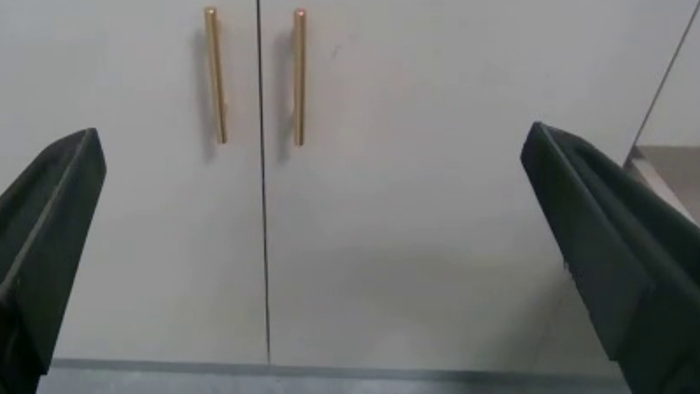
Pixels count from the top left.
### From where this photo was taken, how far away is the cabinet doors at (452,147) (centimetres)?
63cm

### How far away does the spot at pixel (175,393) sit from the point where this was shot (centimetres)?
93cm

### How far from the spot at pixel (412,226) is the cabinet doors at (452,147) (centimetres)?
12cm

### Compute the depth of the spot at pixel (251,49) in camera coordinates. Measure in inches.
21in

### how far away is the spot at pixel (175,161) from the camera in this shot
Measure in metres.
0.61m

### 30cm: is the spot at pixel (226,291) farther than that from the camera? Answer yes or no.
yes

